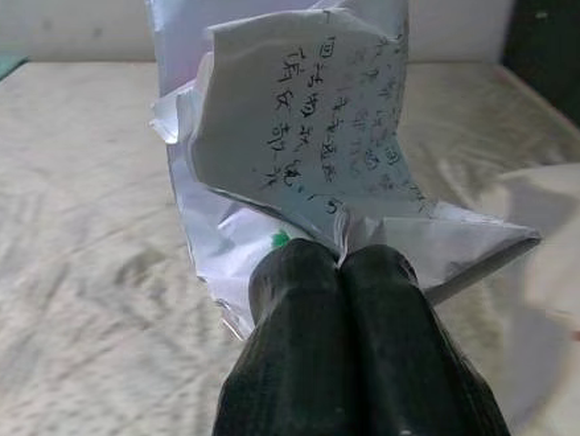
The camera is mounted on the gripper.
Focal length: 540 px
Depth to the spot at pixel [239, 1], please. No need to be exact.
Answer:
13 centimeters
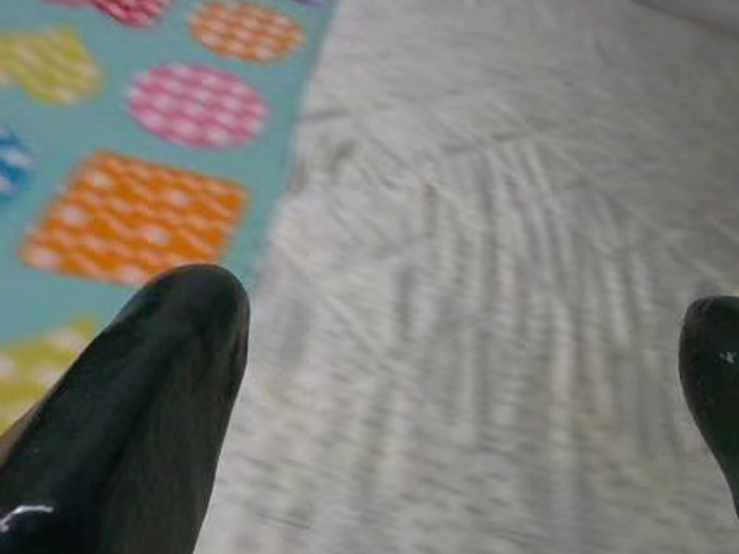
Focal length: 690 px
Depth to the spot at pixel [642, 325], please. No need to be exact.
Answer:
59 centimeters
